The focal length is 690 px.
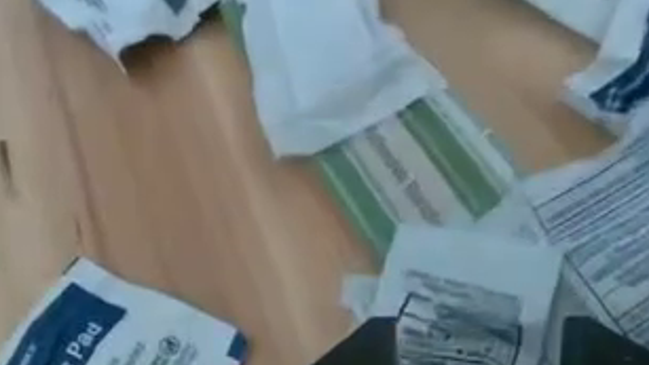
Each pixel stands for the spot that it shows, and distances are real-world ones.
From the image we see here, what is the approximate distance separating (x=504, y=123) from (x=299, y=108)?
0.143 ft

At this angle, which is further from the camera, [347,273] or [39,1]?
[39,1]

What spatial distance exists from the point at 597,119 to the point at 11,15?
15.3cm

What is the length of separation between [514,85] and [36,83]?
0.381 feet

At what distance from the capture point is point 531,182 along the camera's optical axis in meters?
0.127

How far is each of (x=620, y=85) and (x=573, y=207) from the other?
0.026 meters

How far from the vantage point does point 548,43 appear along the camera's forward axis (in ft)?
0.473

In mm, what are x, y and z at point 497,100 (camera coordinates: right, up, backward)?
(36, 17, -141)

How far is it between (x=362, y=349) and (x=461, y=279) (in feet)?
0.117

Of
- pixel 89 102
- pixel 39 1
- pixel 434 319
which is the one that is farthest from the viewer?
pixel 39 1

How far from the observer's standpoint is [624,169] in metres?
0.118

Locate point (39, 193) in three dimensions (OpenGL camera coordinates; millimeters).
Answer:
(-63, -3, -164)

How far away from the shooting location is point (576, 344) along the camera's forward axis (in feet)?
0.303

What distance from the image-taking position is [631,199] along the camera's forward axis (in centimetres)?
11.6

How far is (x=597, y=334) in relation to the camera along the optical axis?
0.092m

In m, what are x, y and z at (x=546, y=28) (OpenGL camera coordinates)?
(0.048, 0.033, -0.146)

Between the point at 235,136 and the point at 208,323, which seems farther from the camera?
the point at 235,136

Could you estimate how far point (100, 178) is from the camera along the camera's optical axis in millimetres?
161

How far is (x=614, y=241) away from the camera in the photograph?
11.5 cm

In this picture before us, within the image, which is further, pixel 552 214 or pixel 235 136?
pixel 235 136

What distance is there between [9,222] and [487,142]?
0.107 m

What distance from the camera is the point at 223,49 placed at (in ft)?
0.555

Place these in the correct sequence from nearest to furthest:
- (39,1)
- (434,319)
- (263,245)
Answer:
1. (434,319)
2. (263,245)
3. (39,1)
